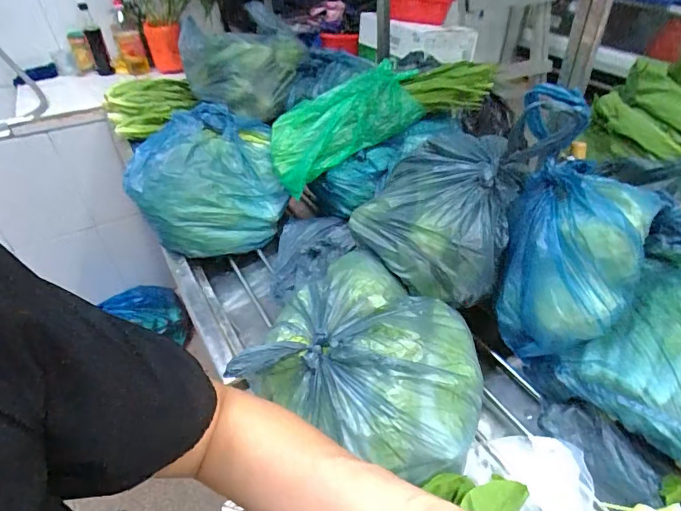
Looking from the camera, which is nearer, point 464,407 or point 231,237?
point 464,407

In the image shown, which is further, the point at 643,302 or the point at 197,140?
the point at 197,140

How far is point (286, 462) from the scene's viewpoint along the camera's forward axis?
0.297 metres

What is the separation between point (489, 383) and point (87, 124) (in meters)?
1.348

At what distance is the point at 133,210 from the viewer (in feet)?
4.787

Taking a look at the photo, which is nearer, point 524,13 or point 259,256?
point 259,256

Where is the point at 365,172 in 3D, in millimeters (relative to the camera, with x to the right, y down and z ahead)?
(45, -149, 787)

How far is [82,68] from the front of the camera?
1761 millimetres

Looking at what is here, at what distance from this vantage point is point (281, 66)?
3.696 feet

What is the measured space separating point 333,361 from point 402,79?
22.04 inches

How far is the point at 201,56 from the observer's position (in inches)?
46.34

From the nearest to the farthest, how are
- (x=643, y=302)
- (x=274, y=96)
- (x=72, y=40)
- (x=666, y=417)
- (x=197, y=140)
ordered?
(x=666, y=417)
(x=643, y=302)
(x=197, y=140)
(x=274, y=96)
(x=72, y=40)

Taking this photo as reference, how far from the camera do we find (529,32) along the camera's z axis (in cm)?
215.7

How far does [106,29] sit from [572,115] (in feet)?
5.962

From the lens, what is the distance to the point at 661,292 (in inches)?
19.82

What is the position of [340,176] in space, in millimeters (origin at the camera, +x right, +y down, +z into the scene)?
(1, -143, 798)

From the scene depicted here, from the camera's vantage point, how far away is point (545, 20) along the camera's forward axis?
1.941 meters

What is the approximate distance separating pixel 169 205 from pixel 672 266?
0.778m

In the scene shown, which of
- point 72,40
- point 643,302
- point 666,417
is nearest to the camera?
point 666,417

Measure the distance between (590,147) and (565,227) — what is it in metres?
0.535

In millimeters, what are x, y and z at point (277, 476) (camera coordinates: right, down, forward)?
(-41, 147, 296)

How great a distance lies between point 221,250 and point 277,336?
1.201ft

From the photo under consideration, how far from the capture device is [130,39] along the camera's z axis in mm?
1668
